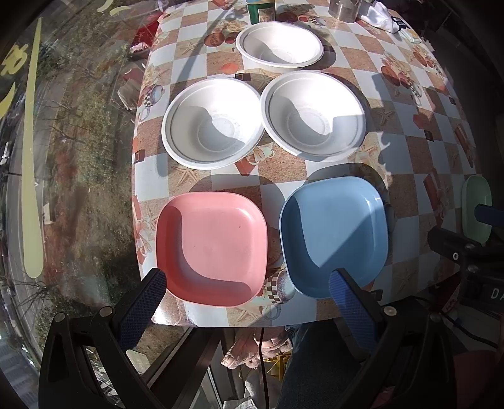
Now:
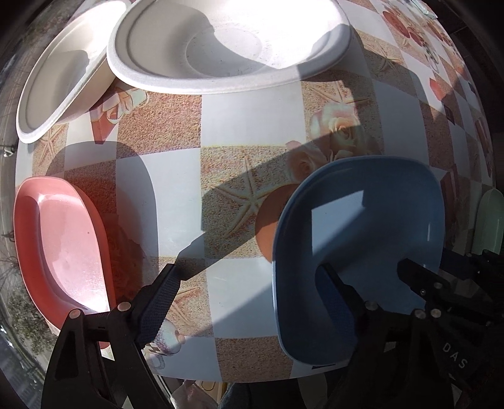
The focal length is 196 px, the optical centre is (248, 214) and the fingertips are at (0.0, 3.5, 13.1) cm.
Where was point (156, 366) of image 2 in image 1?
[273, 317]
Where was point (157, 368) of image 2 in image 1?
[272, 318]
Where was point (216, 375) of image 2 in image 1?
[313, 314]
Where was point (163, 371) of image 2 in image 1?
[276, 320]
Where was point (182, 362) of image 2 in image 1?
[293, 307]
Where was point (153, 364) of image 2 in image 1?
[271, 315]
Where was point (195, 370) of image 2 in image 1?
[299, 313]
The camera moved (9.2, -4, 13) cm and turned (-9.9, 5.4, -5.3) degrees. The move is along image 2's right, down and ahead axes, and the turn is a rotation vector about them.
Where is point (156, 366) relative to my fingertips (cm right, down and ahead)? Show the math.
In image 1: (273, 317)
Lens distortion: too large to triangulate
Estimated depth ≈ 13.6 cm
Right of the camera ≈ -9.3 cm
Down from the camera ≈ 15.4 cm
Offset = (right, down, depth) - fingertips = (-9.3, 15.4, 13.6) - (0.0, 3.5, 13.1) = (-9.3, 11.9, 0.5) cm
Between the fingers? no
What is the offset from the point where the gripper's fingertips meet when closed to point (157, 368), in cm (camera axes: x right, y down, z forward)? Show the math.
In image 1: (272, 318)
Lens distortion: too large to triangulate
Estimated depth ≈ 13.6 cm
Right of the camera ≈ -9.3 cm
Down from the camera ≈ 15.7 cm
Offset = (right, down, depth) - fingertips = (-9.3, 15.7, 13.6) - (0.0, 3.5, 13.1) = (-9.3, 12.2, 0.5) cm
Between the fingers? no
